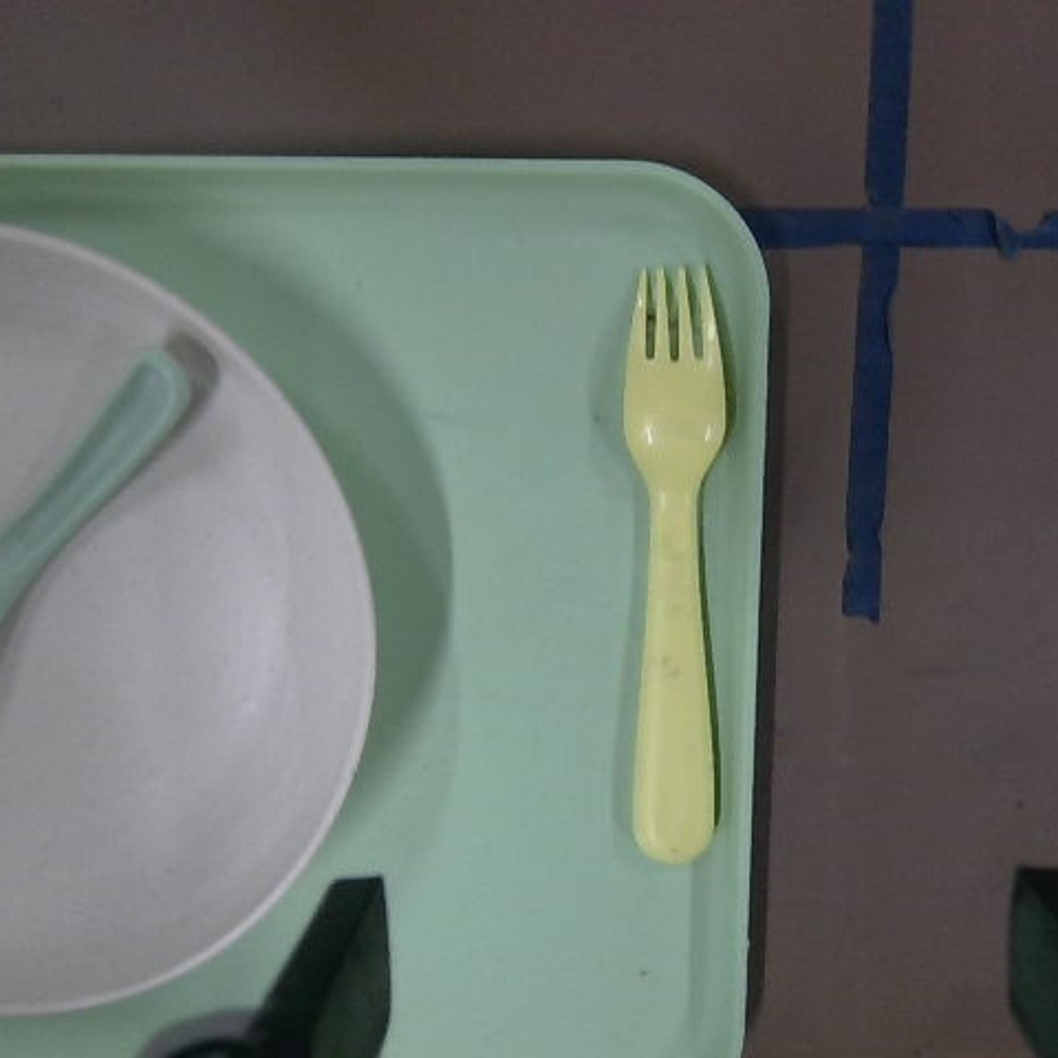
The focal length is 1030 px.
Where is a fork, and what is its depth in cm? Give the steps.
Pixel: (673, 391)
Edges: (674, 274), (674, 862)
Apparent span = 862 − 274 = 588 px
Actual span ≈ 15.8 cm
Distance from the camera = focal length × actual span ÷ apparent span = 1030 × 15.8 ÷ 588 = 27.7 cm
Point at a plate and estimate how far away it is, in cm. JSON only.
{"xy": [139, 772], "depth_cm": 27.9}
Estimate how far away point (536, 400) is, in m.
0.269
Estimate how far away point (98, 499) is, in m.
0.265
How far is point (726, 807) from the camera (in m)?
0.285
